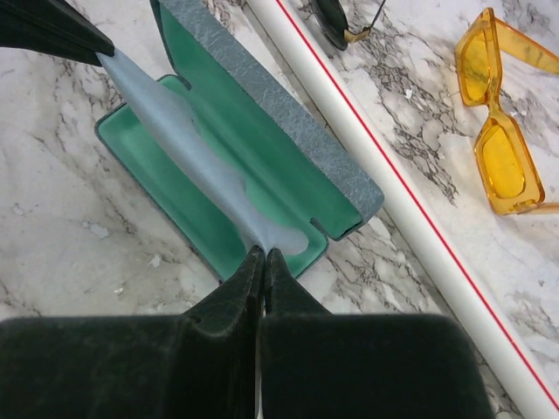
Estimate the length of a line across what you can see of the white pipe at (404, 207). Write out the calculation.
True size ≈ 2.2 cm
Endpoints: (391, 216), (421, 196)
Size in pixels = √((421 − 391)² + (216 − 196)²) = 36 px
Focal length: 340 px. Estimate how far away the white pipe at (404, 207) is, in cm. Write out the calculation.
Distance = focal length × true size / size in pixels = 340 × 2.2 / 36 = 20.8 cm
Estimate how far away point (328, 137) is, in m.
0.16
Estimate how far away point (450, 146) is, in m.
0.26
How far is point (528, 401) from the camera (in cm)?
19.7
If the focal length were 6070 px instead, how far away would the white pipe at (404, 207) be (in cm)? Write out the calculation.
Distance = focal length × true size / size in pixels = 6070 × 2.2 / 36 = 370.9 cm
